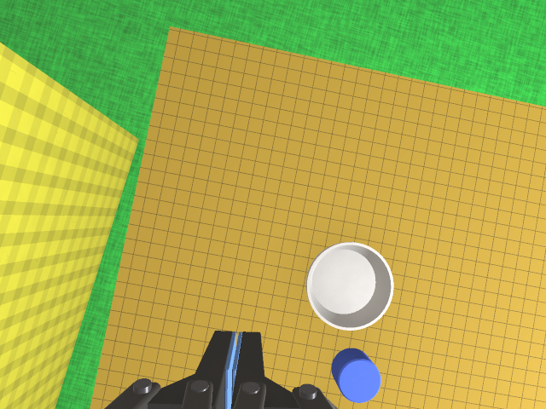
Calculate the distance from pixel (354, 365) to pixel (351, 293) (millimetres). Approx. 58 mm
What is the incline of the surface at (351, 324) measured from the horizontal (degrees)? Approx. 80°
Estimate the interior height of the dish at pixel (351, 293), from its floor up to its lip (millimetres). Approx. 23 mm
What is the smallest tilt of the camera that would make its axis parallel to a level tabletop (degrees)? Approx. 86°
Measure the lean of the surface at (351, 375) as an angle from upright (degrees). Approx. 90°
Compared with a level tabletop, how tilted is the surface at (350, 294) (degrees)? Approx. 0°
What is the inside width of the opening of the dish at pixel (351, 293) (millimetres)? Approx. 66 mm
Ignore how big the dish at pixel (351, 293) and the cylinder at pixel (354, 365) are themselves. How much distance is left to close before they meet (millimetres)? Approx. 24 mm
